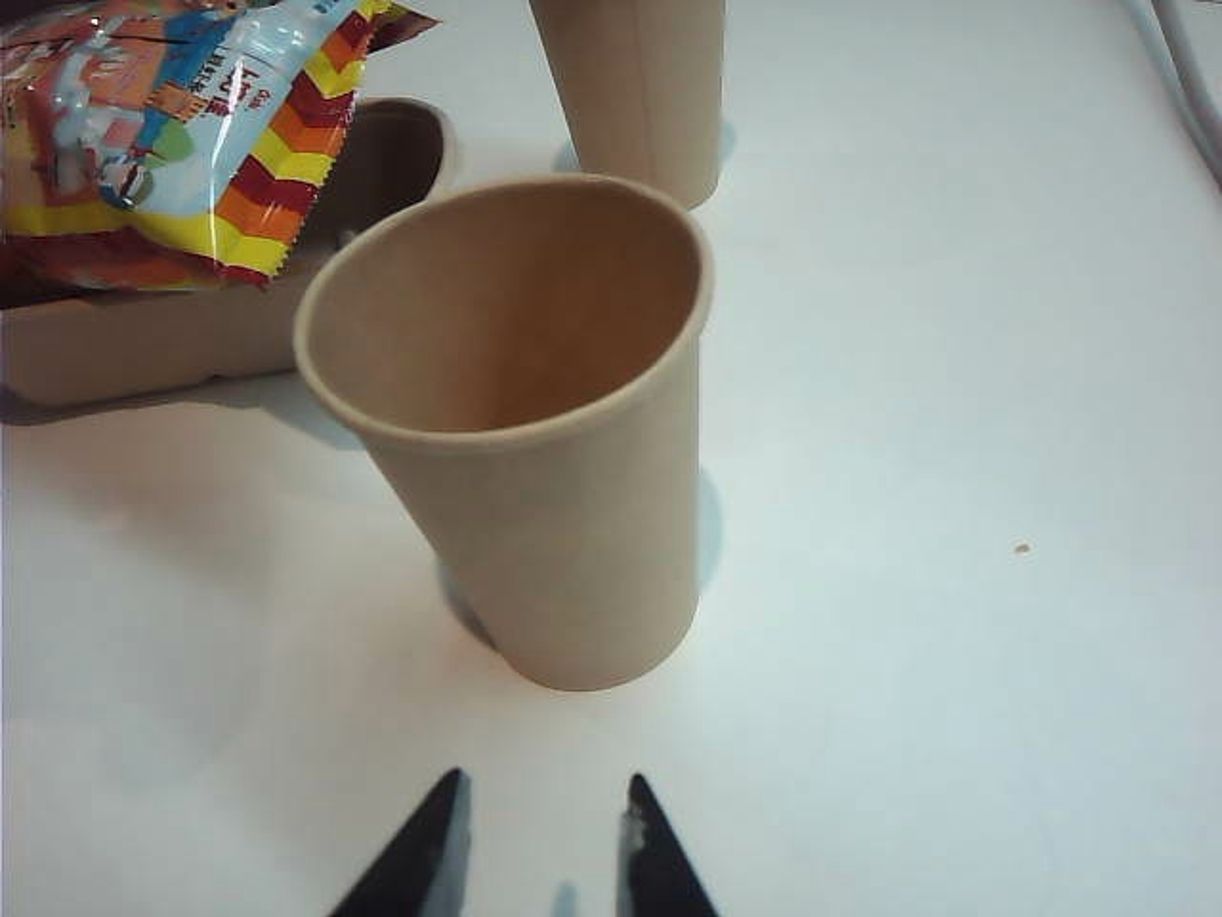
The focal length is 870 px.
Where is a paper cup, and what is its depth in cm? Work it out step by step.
Position in the image: (503, 335)
Edge pixels: (429, 203), (696, 575)
Size in pixels = sqrt((696 - 429)**2 + (575 - 203)**2) = 458 px
Real size ~ 9.7 cm
Depth = focal length * real size / size in pixels = 870 * 9.7 / 458 = 18.4 cm
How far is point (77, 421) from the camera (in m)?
0.298
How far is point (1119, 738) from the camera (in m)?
0.174
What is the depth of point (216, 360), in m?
0.285
